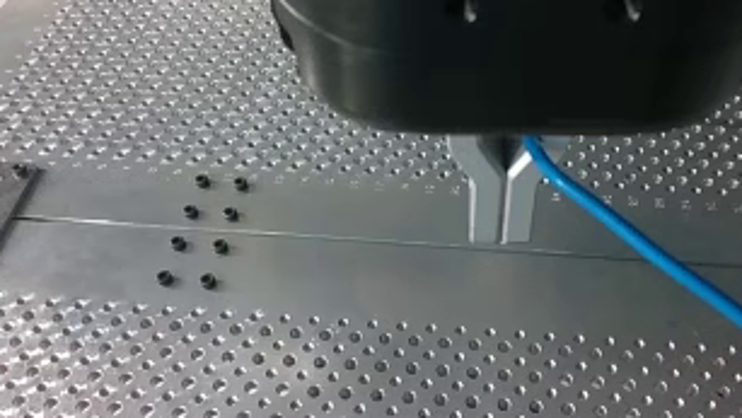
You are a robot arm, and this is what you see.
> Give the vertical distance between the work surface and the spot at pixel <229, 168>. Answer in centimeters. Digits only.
0.0
